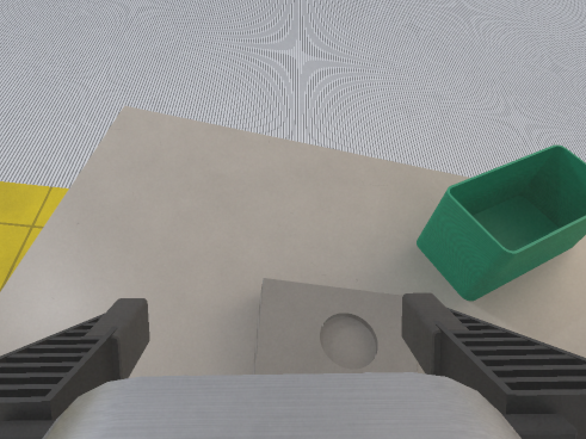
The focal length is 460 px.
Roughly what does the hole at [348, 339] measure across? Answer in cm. about 3.6 cm
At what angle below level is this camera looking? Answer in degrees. about 50°
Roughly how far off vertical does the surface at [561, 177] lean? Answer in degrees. about 0°
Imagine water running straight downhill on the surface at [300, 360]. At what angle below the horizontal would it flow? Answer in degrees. about 0°
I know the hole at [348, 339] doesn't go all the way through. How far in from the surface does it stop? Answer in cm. about 0.5 cm
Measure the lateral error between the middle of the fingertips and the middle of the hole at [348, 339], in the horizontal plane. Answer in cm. about 7.6 cm
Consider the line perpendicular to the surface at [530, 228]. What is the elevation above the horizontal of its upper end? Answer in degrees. about 90°
